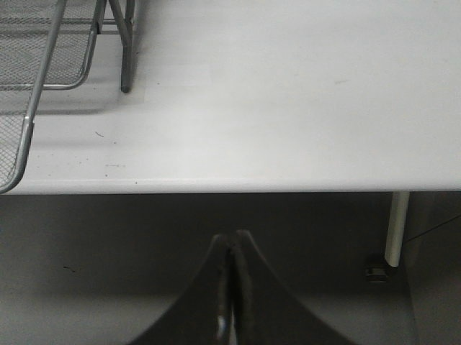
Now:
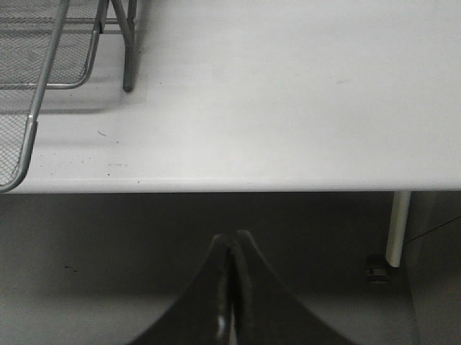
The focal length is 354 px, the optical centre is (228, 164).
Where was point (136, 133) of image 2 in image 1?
[134, 134]
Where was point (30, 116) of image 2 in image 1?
[26, 118]
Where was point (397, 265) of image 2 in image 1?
[396, 265]
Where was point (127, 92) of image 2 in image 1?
[125, 92]
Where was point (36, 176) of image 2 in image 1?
[33, 177]
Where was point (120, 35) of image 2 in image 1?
[118, 36]
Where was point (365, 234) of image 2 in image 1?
[364, 234]
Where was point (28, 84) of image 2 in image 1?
[25, 85]
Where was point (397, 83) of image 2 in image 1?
[395, 83]
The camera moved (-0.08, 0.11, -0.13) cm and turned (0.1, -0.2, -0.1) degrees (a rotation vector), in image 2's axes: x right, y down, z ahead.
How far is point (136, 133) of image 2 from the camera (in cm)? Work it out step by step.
Match in image 1: (134, 134)
Lens distortion: small
With the camera's turn undone = (134, 134) rotated by (-0.1, 0.2, 0.1) degrees = (135, 134)
Shift in x = 135 - 136 = -1 px, too small to triangulate
Estimated depth ~ 38.4 cm
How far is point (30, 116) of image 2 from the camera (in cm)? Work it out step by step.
Match in image 1: (26, 118)
Lens distortion: small
With the camera's turn undone = (26, 118) rotated by (-0.1, 0.2, 0.1) degrees = (28, 118)
Shift in x = 28 - 30 = -2 px, too small to triangulate
Estimated depth ~ 25.1 cm
